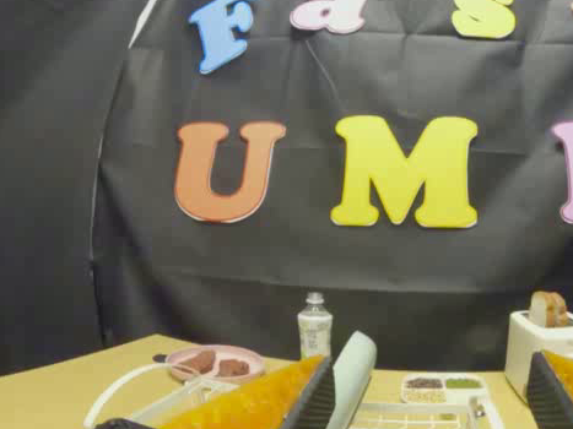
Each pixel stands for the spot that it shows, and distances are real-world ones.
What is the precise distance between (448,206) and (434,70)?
40.4cm

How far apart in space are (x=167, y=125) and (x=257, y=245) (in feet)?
1.514

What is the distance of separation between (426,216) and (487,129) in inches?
11.36

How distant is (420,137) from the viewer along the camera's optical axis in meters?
0.871

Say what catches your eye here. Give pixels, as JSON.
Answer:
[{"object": "table", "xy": [10, 424]}, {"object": "plate", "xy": [349, 398]}]

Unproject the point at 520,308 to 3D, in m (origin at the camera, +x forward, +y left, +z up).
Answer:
(0.745, -0.504, -0.250)

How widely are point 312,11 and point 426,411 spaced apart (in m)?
1.124

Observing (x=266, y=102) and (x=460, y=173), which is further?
(x=266, y=102)

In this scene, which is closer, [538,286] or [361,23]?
[538,286]

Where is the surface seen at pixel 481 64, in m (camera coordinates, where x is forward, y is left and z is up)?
(0.848, -0.465, 0.448)

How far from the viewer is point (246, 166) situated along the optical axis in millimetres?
978

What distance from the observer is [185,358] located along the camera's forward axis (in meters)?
0.758

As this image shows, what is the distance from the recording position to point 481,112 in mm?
839

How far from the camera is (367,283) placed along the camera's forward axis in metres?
0.858

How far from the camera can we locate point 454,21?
88.9 centimetres

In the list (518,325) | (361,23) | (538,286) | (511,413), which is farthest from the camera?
(361,23)

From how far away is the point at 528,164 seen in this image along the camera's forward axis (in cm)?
78.4

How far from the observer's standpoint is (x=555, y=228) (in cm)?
74.1
